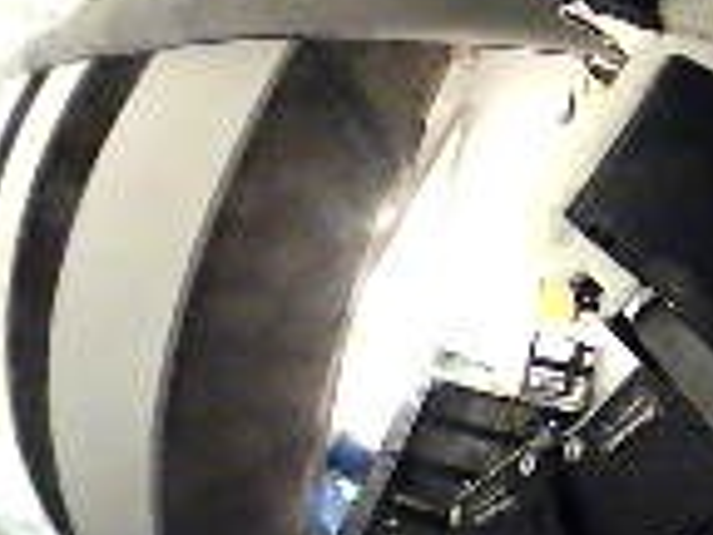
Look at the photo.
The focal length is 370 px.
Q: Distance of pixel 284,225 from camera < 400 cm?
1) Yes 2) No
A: 1)
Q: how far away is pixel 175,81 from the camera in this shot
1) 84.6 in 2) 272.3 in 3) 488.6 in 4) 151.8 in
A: 1)
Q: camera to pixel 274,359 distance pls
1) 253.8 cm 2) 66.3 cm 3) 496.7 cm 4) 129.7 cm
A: 1)
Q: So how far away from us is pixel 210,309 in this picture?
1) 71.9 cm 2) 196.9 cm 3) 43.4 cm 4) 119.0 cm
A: 2)
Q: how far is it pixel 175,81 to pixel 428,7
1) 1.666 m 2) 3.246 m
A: 1)
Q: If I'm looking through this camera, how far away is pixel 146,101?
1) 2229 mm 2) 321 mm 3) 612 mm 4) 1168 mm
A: 1)
